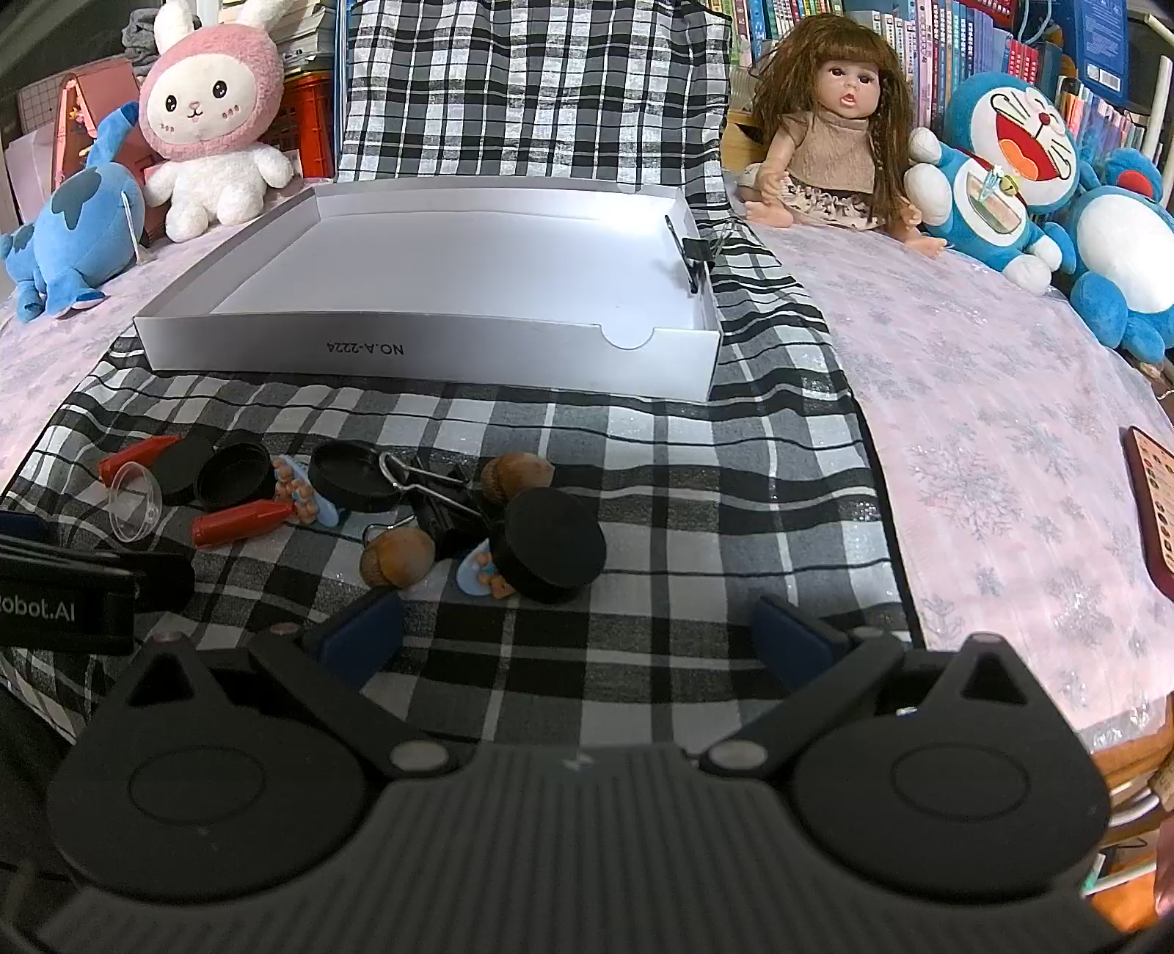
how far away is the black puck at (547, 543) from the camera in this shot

About 15.1 cm

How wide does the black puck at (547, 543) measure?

About 3.1 cm

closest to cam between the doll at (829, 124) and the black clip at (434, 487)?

The black clip

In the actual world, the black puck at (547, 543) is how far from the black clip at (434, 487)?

About 4.4 cm

